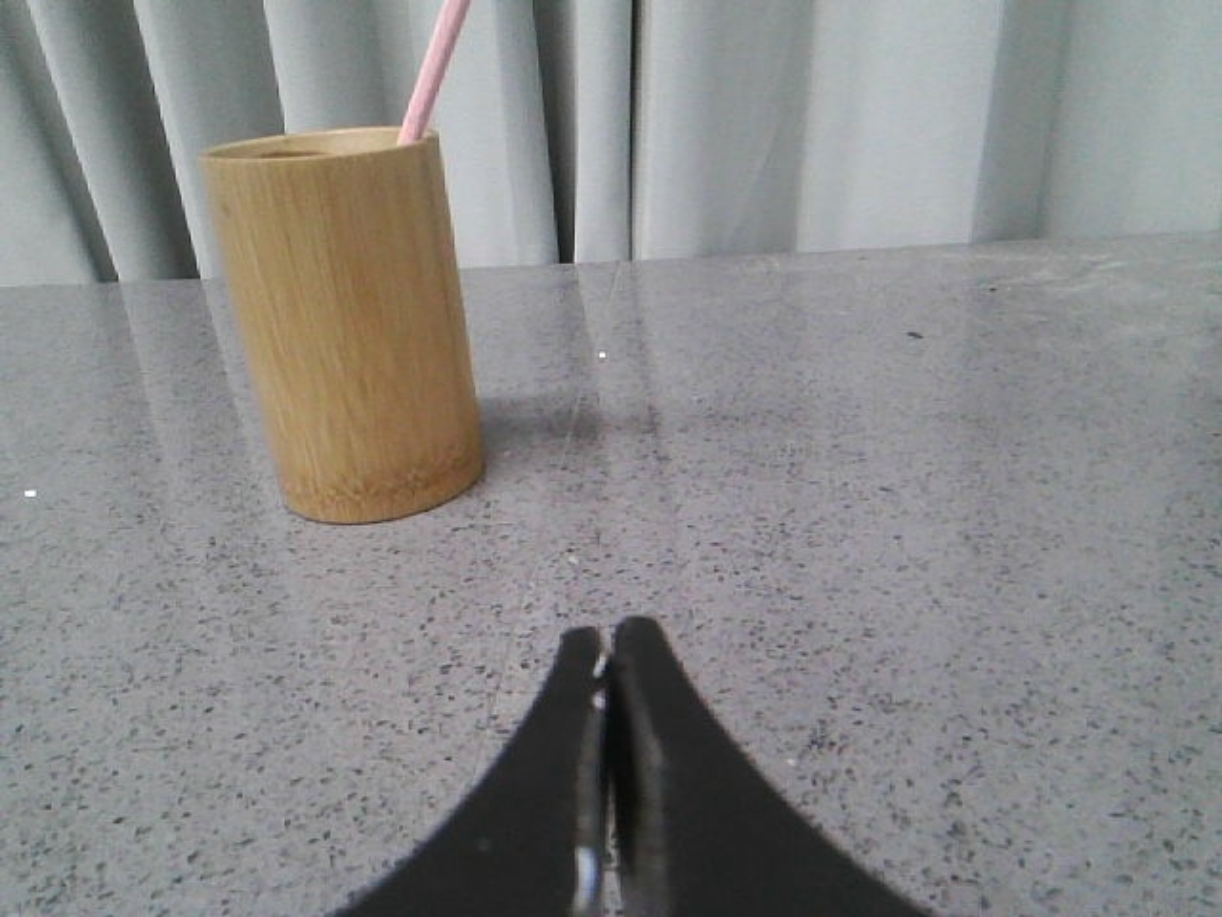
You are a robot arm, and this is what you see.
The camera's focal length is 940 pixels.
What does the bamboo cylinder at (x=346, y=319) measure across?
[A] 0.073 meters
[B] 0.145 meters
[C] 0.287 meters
[A]
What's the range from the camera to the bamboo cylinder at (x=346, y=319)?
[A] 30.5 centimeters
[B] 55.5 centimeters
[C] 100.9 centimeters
[A]
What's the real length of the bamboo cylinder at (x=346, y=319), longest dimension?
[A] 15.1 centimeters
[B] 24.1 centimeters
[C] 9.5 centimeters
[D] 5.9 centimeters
[A]
